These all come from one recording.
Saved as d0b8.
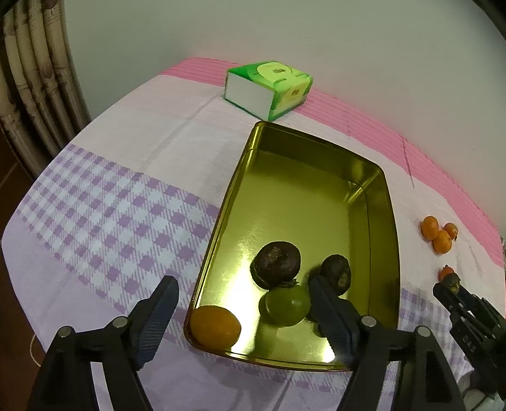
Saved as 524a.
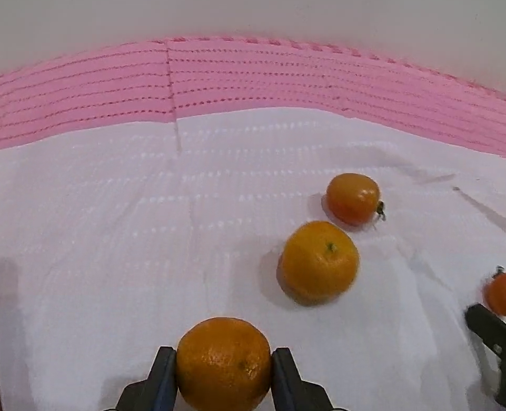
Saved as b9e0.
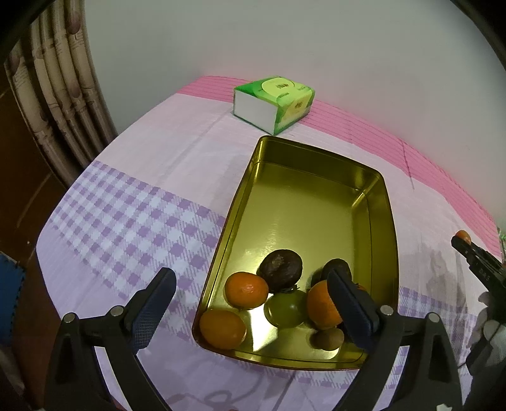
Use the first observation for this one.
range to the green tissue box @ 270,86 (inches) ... 11
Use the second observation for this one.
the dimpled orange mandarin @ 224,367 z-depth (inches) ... 4
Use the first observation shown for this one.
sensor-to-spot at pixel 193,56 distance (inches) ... 18
